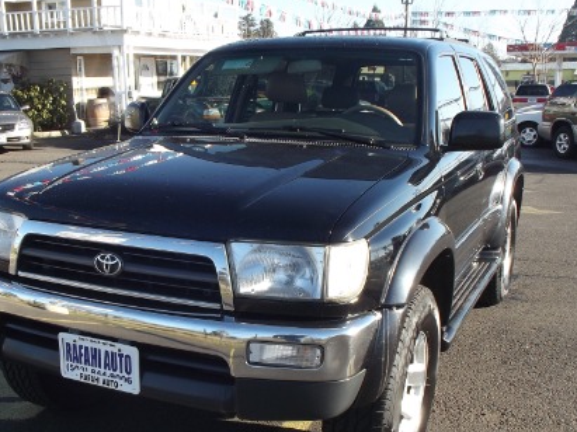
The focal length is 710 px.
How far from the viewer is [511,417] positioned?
12.4 ft

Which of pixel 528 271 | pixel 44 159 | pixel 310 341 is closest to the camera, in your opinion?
pixel 310 341

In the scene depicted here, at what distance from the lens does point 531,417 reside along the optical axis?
380 cm

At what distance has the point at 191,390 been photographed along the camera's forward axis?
2588 mm

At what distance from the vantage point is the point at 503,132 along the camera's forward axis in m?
3.56

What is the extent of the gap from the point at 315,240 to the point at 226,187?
52 cm

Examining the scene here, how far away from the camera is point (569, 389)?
4.17 meters

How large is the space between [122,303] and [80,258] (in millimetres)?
249

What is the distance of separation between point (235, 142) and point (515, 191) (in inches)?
130

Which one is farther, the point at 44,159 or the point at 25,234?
the point at 44,159

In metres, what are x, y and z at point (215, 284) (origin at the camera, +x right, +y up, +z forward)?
(-0.26, -0.25, 2.54)

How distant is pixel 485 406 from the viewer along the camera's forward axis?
3931 millimetres

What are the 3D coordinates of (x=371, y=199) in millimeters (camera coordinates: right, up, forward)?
(315, 60, 2764)

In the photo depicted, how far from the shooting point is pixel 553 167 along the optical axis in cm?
1527

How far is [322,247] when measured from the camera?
8.16 ft

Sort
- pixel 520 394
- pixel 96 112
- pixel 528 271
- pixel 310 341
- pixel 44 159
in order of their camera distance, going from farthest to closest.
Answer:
1. pixel 96 112
2. pixel 44 159
3. pixel 528 271
4. pixel 520 394
5. pixel 310 341

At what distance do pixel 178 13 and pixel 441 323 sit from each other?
24.8 metres

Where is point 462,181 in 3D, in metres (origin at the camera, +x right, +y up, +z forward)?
(0.93, 0.18, 3.92)

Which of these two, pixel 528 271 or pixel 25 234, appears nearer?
pixel 25 234

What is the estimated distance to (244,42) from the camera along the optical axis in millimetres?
4569

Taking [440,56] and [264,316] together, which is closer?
[264,316]

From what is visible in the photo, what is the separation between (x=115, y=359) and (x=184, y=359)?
0.29m

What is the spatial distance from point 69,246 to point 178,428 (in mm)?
1296
